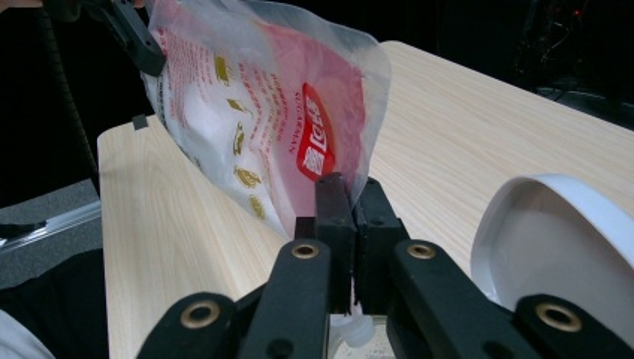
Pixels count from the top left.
- Please compare the lid at column 554, row 240 and the bag at column 260, row 112 and say which is nearer to the camera. Return JSON.
- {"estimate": "lid"}
- Camera distance of the spot at column 204, row 75 (m)? Return JSON.
- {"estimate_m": 0.181}
- What's the camera depth reading for the spot at column 619, row 261 (m)? Return JSON.
- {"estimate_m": 0.086}
